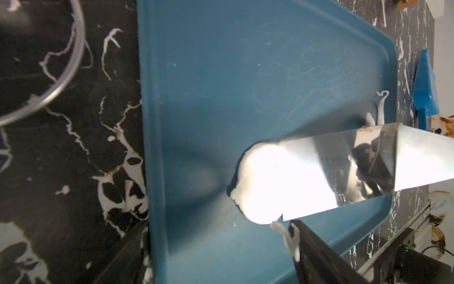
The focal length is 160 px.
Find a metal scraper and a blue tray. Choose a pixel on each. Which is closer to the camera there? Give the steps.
Metal scraper: at (361, 164), depth ≈ 15.3 cm
Blue tray: at (254, 70), depth ≈ 12.6 cm
Comparison: 12.6 < 15.3
Closer: blue tray
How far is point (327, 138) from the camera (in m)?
0.156
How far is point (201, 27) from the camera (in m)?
0.105
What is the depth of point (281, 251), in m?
0.153
